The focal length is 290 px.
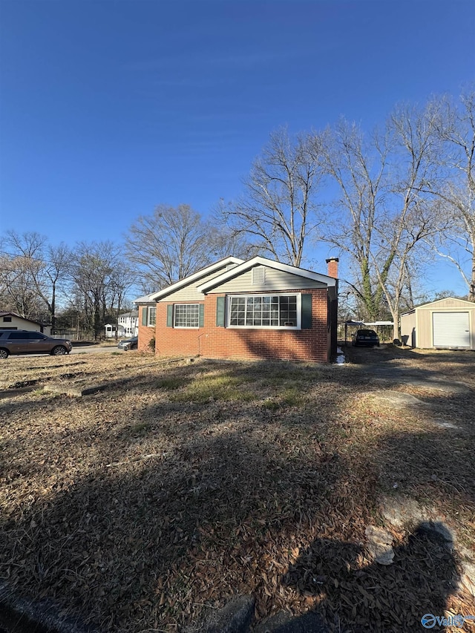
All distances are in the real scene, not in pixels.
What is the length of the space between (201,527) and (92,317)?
38.3 m

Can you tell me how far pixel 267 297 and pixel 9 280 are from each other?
113 ft

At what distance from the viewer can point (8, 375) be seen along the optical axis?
8.24 metres

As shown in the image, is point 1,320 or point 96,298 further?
point 96,298

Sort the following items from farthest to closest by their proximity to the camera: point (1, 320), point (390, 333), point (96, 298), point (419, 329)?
point (96, 298), point (390, 333), point (1, 320), point (419, 329)

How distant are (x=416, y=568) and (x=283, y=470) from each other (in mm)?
1202

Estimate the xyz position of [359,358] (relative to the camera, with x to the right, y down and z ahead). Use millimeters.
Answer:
(5459, 1892, 13148)

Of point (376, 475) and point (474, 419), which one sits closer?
point (376, 475)

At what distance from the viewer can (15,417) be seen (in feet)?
14.8

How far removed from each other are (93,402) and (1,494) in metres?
2.75

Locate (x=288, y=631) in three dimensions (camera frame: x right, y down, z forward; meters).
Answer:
(0.26, 1.59, 1.49)

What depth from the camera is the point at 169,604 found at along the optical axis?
1.62 meters

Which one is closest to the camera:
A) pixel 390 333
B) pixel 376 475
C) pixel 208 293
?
pixel 376 475

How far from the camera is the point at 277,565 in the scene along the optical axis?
183 centimetres

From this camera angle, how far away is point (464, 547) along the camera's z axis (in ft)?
6.27

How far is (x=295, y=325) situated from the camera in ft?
33.4

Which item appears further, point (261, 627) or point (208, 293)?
point (208, 293)

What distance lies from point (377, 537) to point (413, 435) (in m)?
1.88

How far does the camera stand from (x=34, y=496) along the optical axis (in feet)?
8.19

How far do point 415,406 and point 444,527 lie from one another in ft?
9.83

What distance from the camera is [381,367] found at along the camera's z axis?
9852mm

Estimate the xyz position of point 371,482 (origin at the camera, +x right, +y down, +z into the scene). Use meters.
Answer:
(1.17, 1.45, 2.57)

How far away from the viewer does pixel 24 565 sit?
188cm
